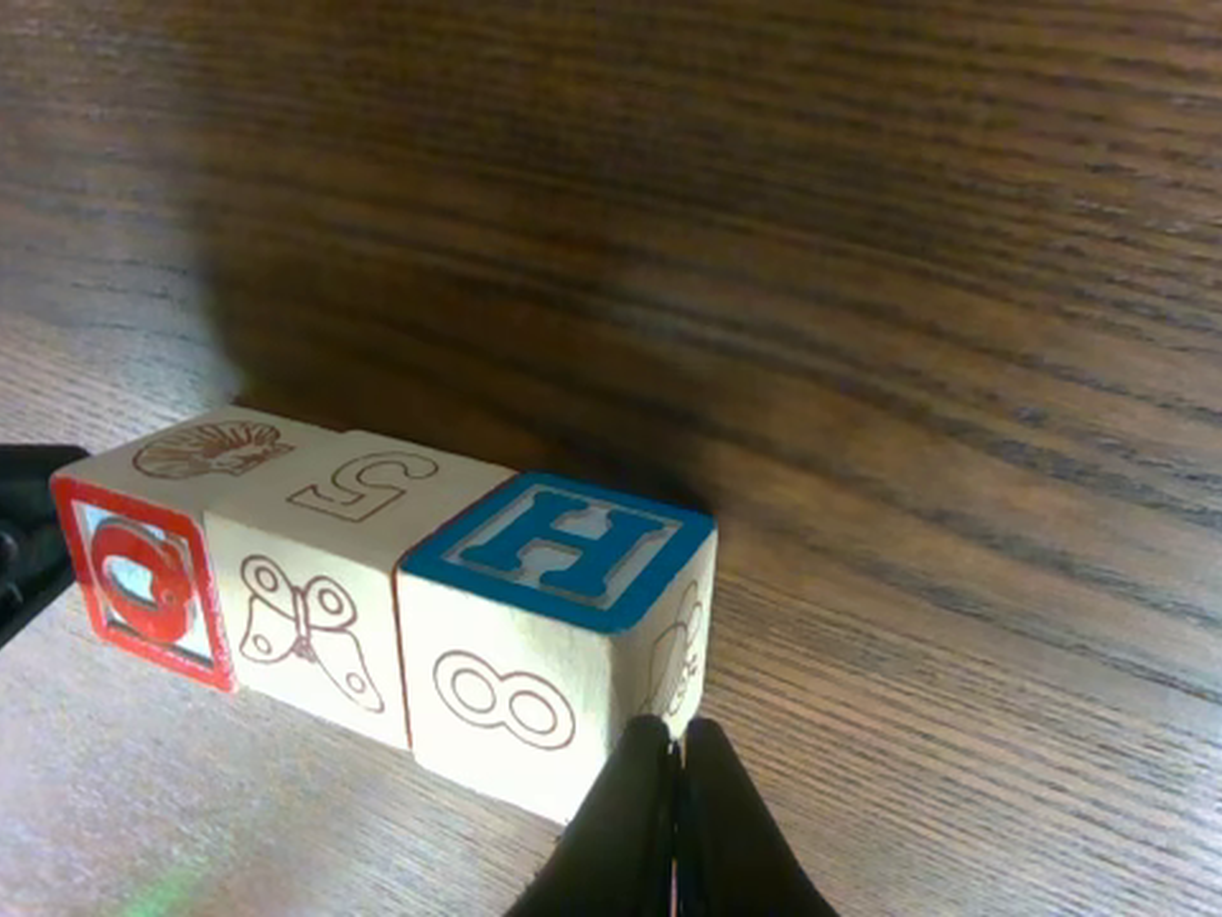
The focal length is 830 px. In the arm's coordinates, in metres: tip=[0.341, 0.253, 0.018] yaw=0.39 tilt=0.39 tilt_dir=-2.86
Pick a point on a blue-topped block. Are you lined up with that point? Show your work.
Blue-topped block: pixel (556, 592)
Where the gripper would land: (739, 638)
Gap right in the picture ≈ -0.014 m
Gap up in the picture ≈ 0.018 m
Picture right, in the arm's axes = (cos(yaw), sin(yaw)) = (cos(0.39), sin(0.39)) = (0.925, 0.380)
Picture up, in the arm's axes = (-sin(yaw), cos(yaw)) = (-0.380, 0.925)
Move = gap right × picture right + gap up × picture up = -0.014 × (0.925, 0.380) + 0.018 × (-0.380, 0.925) = (-0.020, 0.011) m
New position = tip + move = (0.341, 0.253) + (-0.020, 0.011) = (0.321, 0.264) m
Distance to move = √((-0.020)² + 0.011²) = 0.023 m
Lined up (within 0.02 m)? 0.023 ≥ 0.02, so no
